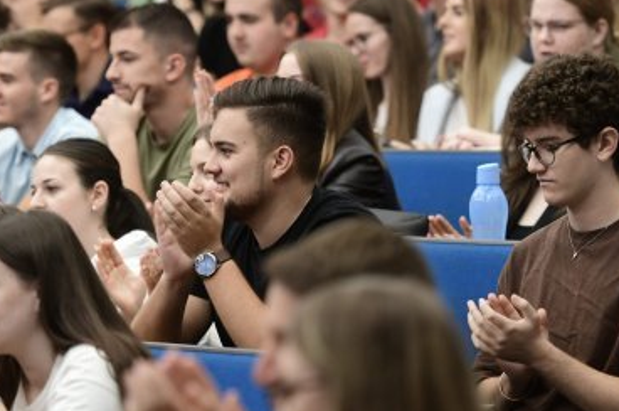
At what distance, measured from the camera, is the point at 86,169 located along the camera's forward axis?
27.8ft

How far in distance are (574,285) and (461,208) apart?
2.89 m

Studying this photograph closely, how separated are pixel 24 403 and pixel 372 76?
216 inches

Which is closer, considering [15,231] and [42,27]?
[15,231]

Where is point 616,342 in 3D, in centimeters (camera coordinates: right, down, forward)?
(63, 28, 633)

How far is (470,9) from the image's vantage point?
1123 cm

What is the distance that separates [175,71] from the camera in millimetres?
10862

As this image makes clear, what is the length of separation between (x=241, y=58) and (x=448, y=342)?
8.25m

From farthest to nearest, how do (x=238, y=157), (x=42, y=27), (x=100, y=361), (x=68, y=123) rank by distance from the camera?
(x=42, y=27) → (x=68, y=123) → (x=238, y=157) → (x=100, y=361)

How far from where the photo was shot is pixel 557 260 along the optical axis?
21.5 ft

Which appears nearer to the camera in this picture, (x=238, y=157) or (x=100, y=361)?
(x=100, y=361)

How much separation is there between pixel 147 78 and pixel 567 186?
4.52 meters

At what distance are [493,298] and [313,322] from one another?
2.55 metres

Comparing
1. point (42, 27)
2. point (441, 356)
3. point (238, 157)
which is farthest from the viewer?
point (42, 27)

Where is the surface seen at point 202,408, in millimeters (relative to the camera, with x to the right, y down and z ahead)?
(-135, 255, 3882)

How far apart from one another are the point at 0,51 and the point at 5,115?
0.36 metres

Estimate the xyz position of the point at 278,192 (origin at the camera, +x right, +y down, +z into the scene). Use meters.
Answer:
(-0.08, -0.03, 7.44)

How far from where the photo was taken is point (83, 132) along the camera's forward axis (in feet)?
34.5

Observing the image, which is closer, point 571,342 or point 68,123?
point 571,342

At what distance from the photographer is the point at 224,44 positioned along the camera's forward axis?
1285cm

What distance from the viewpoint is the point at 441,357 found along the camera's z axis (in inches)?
141

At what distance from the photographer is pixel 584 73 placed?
21.7 feet

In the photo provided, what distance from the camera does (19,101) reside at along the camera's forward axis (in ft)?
36.0
